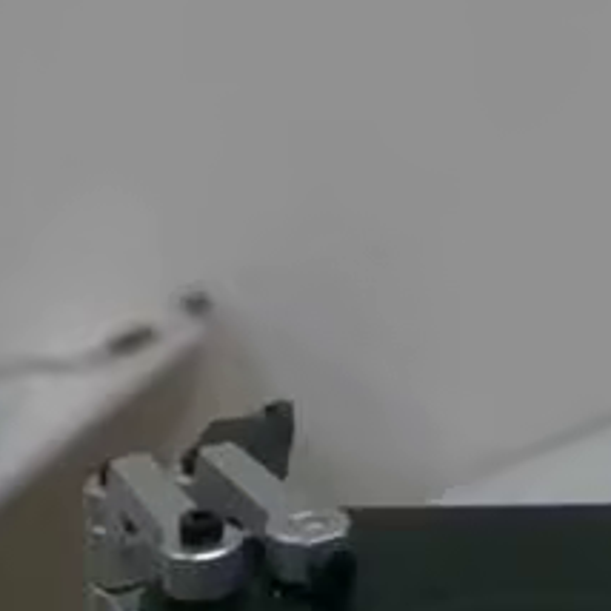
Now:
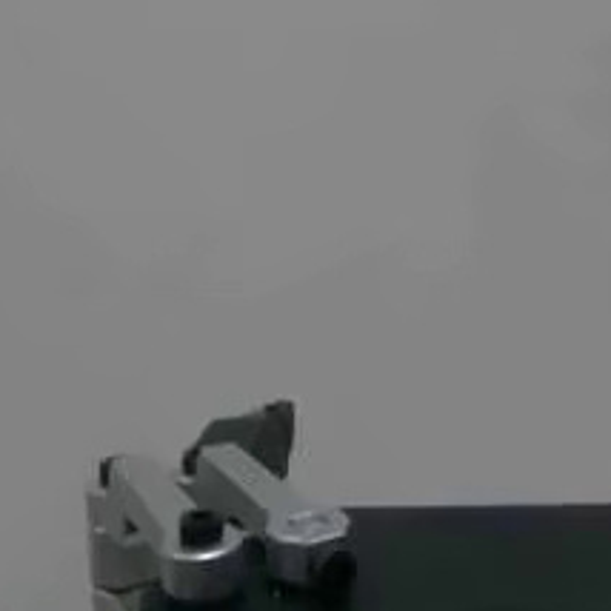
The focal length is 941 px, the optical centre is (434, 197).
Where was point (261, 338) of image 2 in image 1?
[431, 22]
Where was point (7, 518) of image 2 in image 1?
[208, 168]
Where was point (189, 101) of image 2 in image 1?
out of view
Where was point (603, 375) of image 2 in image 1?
out of view
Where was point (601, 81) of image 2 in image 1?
out of view
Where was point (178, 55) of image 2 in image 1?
out of view
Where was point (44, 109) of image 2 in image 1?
out of view
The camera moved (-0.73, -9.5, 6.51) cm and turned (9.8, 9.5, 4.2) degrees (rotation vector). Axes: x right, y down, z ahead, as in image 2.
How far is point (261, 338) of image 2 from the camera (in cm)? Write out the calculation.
In image 1: (431, 22)
Lens distortion: small
Without the rotation = (431, 22) rotated by (-9.8, -9.5, -4.2) degrees = (268, 190)
Parallax in y = 190 - 338 = -148 px
Pixels from centre = 190 - 197 = -7 px
Depth = (focal length × move down - pixels from centre × move ahead) / parallax = (941 × (-9.5) - (-7) × 6.51) / (-148) = (-8939.5 - (-45.57)) / (-148) = -8893.93 / (-148) = 60.1 cm
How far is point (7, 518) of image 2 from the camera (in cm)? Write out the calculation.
In image 1: (208, 168)
Lens distortion: small
Without the rotation = (208, 168) rotated by (-9.8, -9.5, -4.2) degrees = (35, 357)
Parallax in y = 357 - 518 = -161 px
Pixels from centre = 357 - 197 = 160 px
Depth = (focal length × move down - pixels from centre × move ahead) / parallax = (941 × (-9.5) - 160 × 6.51) / (-161) = (-8939.5 - 1041.6) / (-161) = -9981.1 / (-161) = 62.0 cm
